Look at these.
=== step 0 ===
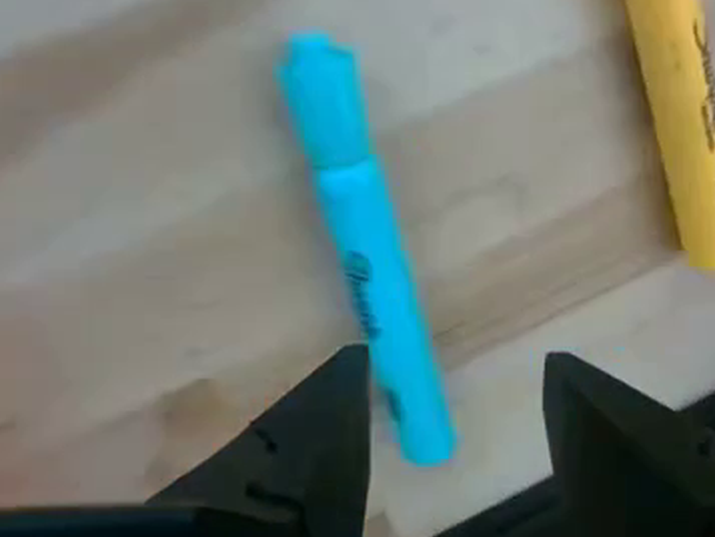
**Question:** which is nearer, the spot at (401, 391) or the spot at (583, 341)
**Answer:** The spot at (401, 391).

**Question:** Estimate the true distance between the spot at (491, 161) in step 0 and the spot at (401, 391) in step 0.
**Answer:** About 0.066 metres.

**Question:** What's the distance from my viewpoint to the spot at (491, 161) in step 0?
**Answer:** About 0.169 metres.

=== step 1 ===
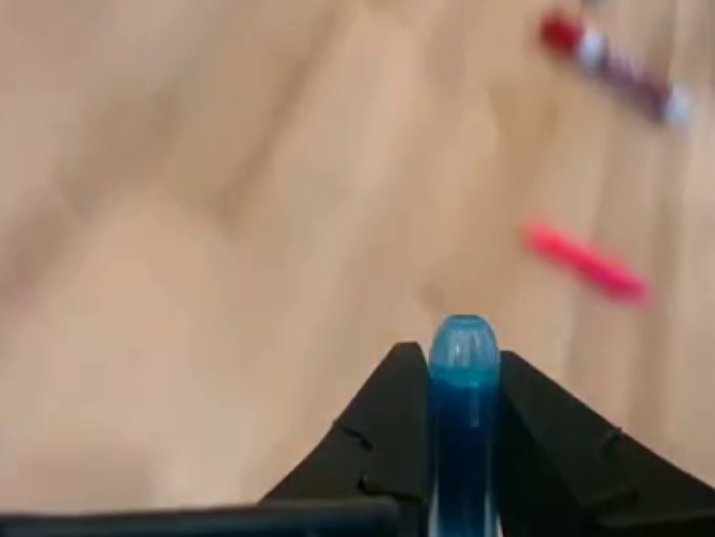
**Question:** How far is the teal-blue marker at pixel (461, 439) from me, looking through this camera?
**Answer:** About 0.088 metres.

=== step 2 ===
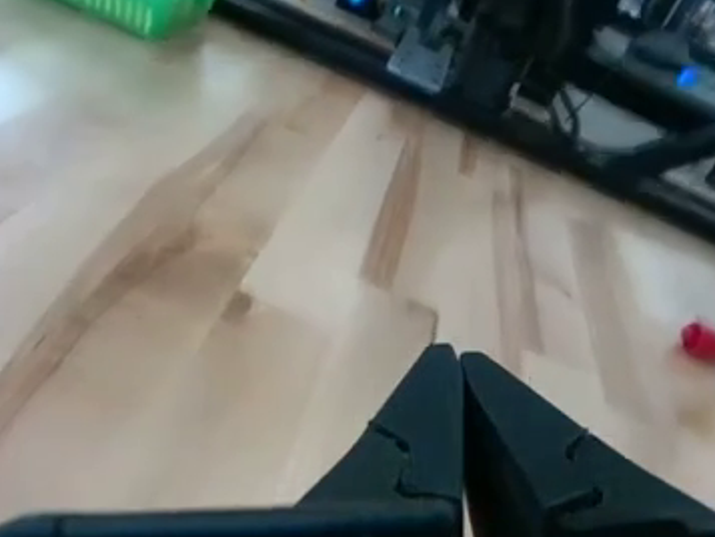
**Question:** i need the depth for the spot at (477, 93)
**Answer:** About 0.534 metres.

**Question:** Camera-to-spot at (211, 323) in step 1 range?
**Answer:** About 0.255 metres.

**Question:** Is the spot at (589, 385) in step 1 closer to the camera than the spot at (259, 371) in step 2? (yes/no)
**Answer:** No.

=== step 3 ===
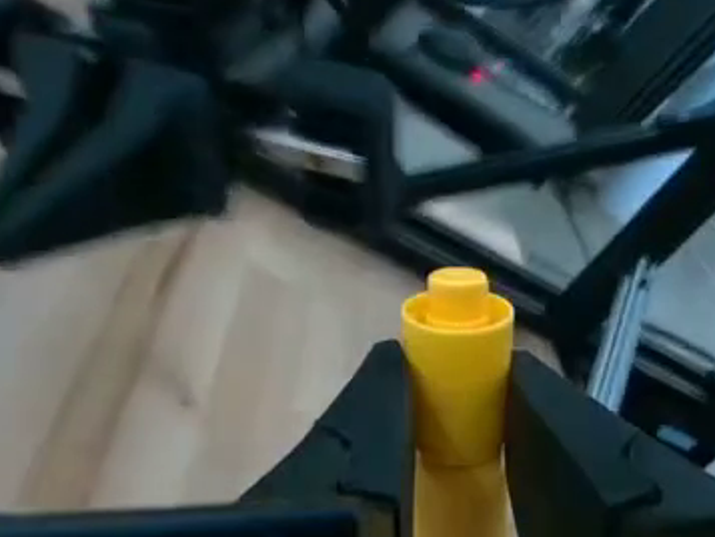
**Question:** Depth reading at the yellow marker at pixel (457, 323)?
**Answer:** About 0.097 metres.

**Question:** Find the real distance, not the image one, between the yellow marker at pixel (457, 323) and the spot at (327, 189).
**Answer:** About 0.146 metres.

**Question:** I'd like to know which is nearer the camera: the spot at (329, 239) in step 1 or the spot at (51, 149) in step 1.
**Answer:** The spot at (51, 149) in step 1.

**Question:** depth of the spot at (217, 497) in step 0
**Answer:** About 0.061 metres.

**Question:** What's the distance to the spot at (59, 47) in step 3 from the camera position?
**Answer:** About 0.226 metres.

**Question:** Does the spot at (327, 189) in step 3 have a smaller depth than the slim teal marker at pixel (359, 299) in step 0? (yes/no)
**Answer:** No.

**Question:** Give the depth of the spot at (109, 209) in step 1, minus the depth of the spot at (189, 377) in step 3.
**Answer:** -0.065 metres.

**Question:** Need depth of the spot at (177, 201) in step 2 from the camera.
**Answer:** About 0.304 metres.

